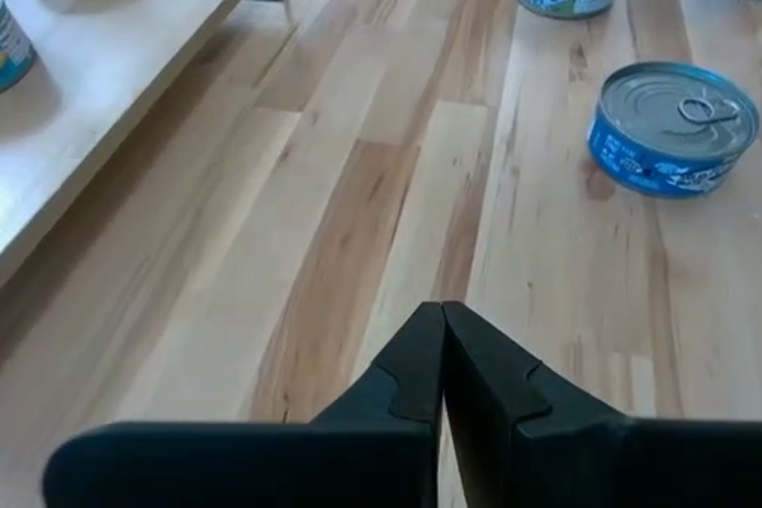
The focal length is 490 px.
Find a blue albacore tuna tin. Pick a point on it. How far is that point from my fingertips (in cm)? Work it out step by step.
Where the fingertips would meet: at (446, 327), depth: about 11.0 cm
Blue albacore tuna tin: at (673, 131), depth: about 26.6 cm
Ahead = object depth - fingertip depth = 26.6 - 11.0 = 15.6 cm
Right of the fingertips: about 14.0 cm
Down from the fingertips: about -7.9 cm
Distance = sqrt(ahead^2 + right^2 + down^2) = sqrt(15.6^2 + 14.0^2 + (-7.9)^2) = 22.4 cm
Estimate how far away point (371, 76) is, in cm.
35.8
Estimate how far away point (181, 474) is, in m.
0.036
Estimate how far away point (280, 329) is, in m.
0.236
